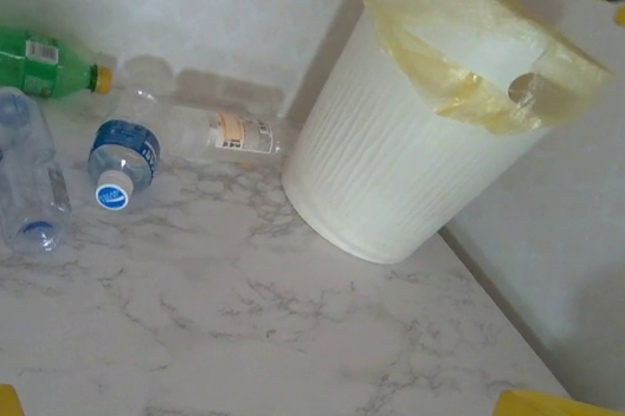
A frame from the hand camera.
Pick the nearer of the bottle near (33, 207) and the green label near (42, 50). bottle
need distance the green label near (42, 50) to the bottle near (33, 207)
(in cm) 22.9
